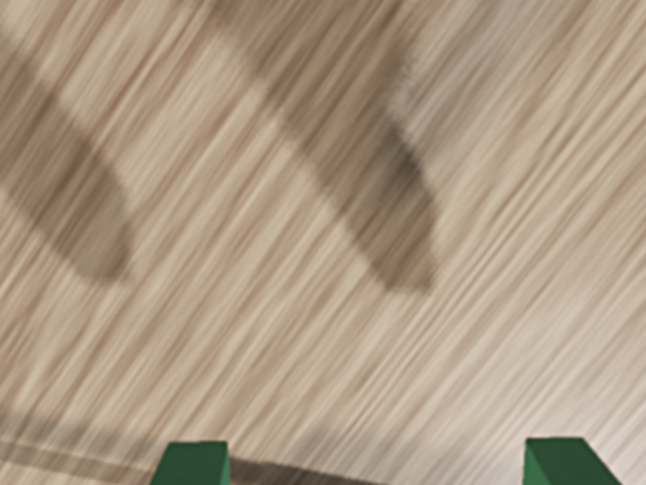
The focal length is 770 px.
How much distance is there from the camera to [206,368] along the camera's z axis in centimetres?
14.7

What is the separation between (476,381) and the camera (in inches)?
5.77

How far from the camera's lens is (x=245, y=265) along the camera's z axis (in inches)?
5.58

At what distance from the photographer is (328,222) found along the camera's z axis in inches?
5.50

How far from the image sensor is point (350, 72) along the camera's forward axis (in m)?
0.13

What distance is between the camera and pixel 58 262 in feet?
0.47

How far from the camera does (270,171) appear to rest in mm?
138

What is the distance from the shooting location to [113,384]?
148 mm
